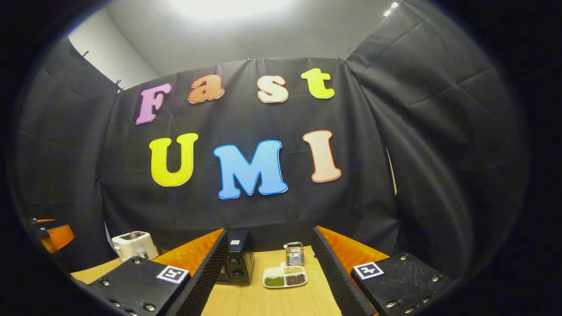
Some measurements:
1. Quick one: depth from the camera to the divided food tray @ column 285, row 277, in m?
0.459 m.
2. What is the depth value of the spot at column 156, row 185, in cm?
73.8 cm.
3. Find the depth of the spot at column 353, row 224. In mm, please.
790 mm.
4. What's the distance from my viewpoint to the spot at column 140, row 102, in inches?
32.6 in.
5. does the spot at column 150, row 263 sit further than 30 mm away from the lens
Yes.
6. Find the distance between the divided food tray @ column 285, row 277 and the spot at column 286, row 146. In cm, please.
66.0 cm.
